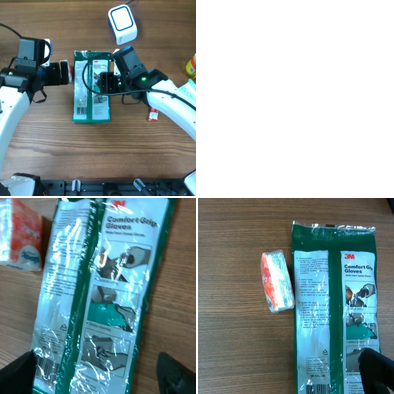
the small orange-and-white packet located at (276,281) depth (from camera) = 210 mm
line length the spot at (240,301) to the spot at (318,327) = 117 mm
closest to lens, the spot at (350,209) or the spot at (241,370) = the spot at (241,370)
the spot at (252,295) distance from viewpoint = 252 mm
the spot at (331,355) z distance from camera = 257 mm
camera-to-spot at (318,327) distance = 257 mm
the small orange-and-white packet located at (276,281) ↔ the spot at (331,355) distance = 133 mm
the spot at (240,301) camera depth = 247 mm
